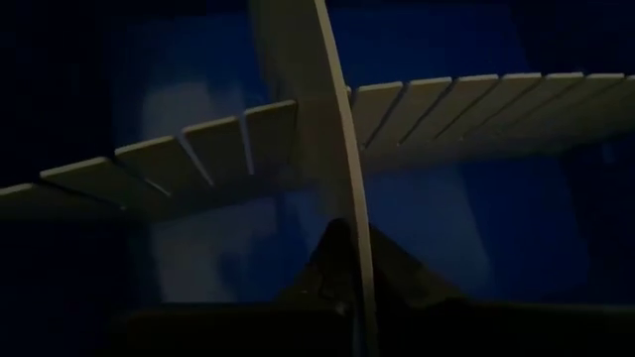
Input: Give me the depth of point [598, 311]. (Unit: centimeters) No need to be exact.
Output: Looks like 4 cm.
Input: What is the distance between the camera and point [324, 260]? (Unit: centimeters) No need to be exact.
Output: It's roughly 7 cm from the lens.
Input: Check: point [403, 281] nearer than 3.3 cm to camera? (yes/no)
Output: No
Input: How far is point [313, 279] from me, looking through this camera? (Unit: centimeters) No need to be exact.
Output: Roughly 7 cm.
